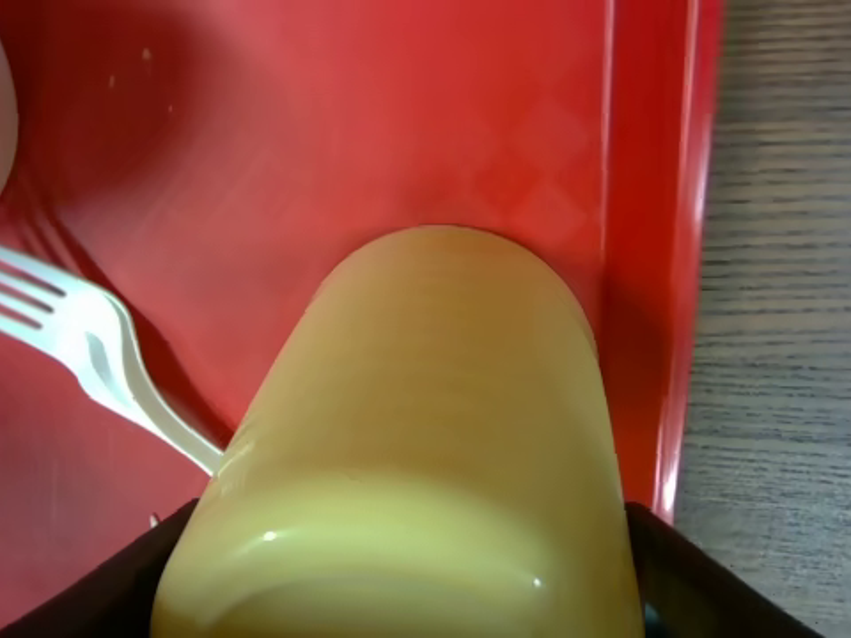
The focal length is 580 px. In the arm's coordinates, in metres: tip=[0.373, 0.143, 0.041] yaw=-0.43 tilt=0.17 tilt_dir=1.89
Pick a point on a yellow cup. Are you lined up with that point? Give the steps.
Yellow cup: at (419, 426)
Going straight down, the gripper lands at: (437, 399)
Gap right in the picture ~ 0.004 m
Gap up in the picture ~ 0.028 m, ignoring height (the point only appears below the landing spot because of the viewpoint)
Picture right, in the arm's axes = (cos(yaw), sin(yaw)) = (cos(-0.43), sin(-0.43)) = (0.909, -0.417)
Picture up, in the arm's axes = (-sin(yaw), cos(yaw)) = (0.417, 0.909)
Move = gap right * picture right + gap up * picture up = 0.004 * (0.909, -0.417) + 0.028 * (0.417, 0.909) = (0.015, 0.024) m
New position = tip + move = (0.373, 0.143) + (0.015, 0.024) = (0.388, 0.167) m
Distance to move = sqrt(0.015**2 + 0.024**2) = 0.028 m
Lined up (within 0.02 m)? 0.028 >= 0.02, so no
